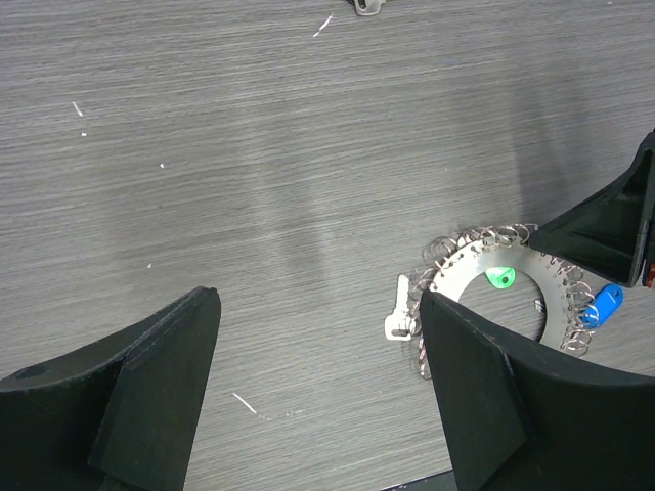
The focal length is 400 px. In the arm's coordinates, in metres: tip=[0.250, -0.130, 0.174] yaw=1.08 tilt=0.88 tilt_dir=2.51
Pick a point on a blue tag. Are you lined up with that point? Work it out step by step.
Blue tag: pixel (608, 301)
Where the gripper would land if lowered straight down: (286, 270)
Error right in the image ~ 0.280 m
Error up in the image ~ -0.030 m
Image right, in the arm's axes = (cos(yaw), sin(yaw)) = (cos(1.08), sin(1.08)) = (0.471, 0.882)
Image up, in the arm's axes = (-sin(yaw), cos(yaw)) = (-0.882, 0.471)
Move = error right * image right + error up * image up = 0.280 * (0.471, 0.882) + (-0.030) * (-0.882, 0.471) = (0.158, 0.233) m
New position = tip + move = (0.250, -0.130) + (0.158, 0.233) = (0.408, 0.103) m
Length of the move = sqrt(0.158**2 + 0.233**2) = 0.282 m
Lined up (within 0.02 m)? 0.282 >= 0.02, so no
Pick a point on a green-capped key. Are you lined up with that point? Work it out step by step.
Green-capped key: pixel (501, 276)
Where the gripper would land if lowered straight down: (286, 270)
Error right in the image ~ 0.178 m
Error up in the image ~ -0.007 m
Image right, in the arm's axes = (cos(yaw), sin(yaw)) = (cos(1.08), sin(1.08)) = (0.471, 0.882)
Image up, in the arm's axes = (-sin(yaw), cos(yaw)) = (-0.882, 0.471)
Move = error right * image right + error up * image up = 0.178 * (0.471, 0.882) + (-0.007) * (-0.882, 0.471) = (0.090, 0.154) m
New position = tip + move = (0.250, -0.130) + (0.090, 0.154) = (0.340, 0.024) m
Length of the move = sqrt(0.090**2 + 0.154**2) = 0.178 m
Lined up (within 0.02 m)? 0.178 >= 0.02, so no
